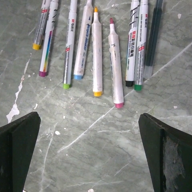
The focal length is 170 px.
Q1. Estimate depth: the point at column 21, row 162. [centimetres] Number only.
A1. 11.3

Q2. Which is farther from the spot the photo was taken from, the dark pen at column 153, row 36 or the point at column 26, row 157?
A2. dark pen at column 153, row 36

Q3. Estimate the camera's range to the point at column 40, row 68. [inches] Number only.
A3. 9.5

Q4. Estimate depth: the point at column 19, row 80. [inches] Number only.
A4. 10.5

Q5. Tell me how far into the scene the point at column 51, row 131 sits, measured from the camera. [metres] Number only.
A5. 0.270

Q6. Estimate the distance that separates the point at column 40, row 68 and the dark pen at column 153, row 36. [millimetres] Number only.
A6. 153

